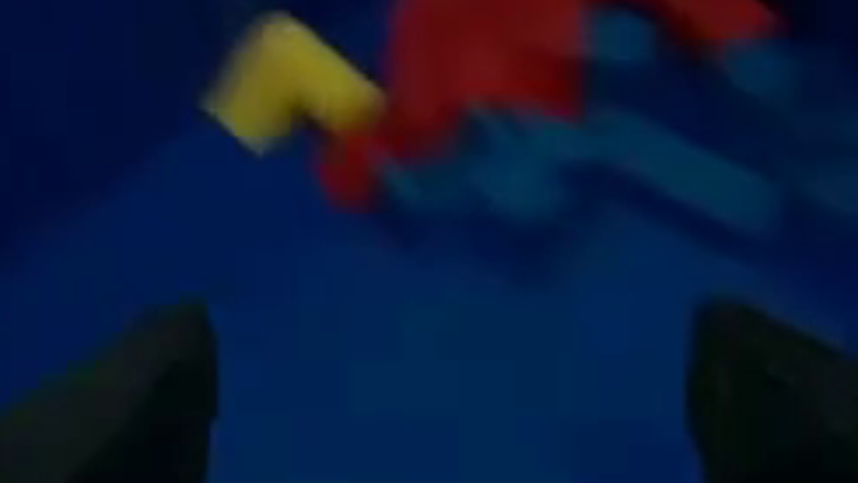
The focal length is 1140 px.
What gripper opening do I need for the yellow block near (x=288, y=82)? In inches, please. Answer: I'd estimate 2.3 inches.
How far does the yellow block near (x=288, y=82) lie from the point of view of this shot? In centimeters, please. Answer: I'd say 53.4 centimeters.
